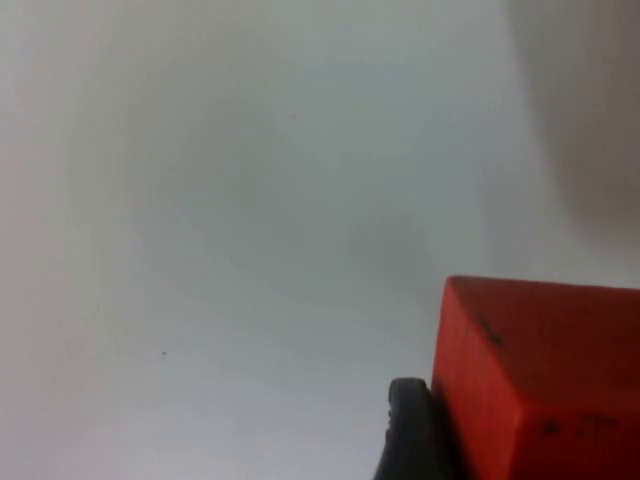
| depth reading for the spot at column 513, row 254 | 228mm. |
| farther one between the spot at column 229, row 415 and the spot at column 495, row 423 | The spot at column 229, row 415. |
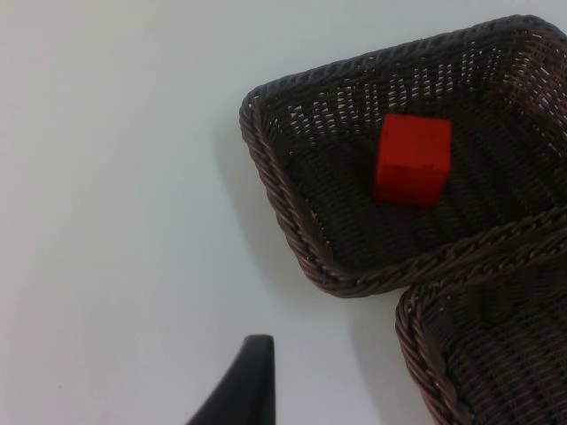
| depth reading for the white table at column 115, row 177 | 465mm. |
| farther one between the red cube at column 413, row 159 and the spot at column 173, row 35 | The spot at column 173, row 35. |
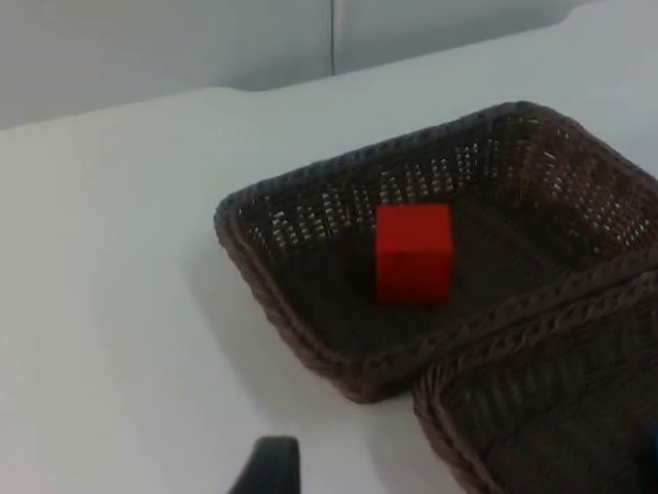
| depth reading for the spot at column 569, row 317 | 488mm. |
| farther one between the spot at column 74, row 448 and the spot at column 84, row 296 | The spot at column 84, row 296. |
